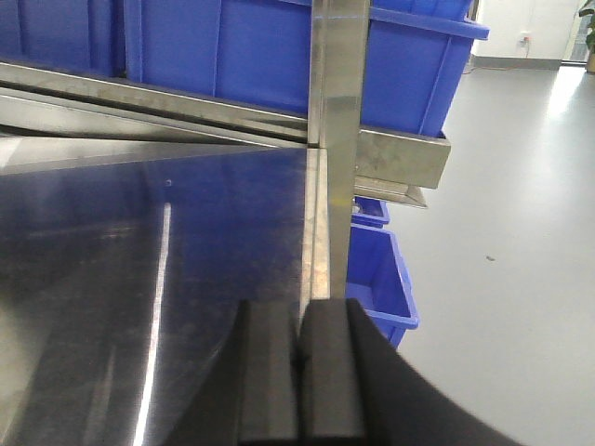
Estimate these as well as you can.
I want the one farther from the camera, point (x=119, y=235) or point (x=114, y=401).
Point (x=119, y=235).
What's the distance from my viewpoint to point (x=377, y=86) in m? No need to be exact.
0.61 m.
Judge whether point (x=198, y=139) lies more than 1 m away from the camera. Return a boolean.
False
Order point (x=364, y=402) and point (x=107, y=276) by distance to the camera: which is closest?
Point (x=364, y=402).
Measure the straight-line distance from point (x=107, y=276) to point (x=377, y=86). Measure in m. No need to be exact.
0.42 m.
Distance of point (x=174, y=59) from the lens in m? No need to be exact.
0.62 m.
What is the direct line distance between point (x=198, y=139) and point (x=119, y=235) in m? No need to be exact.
0.25 m.
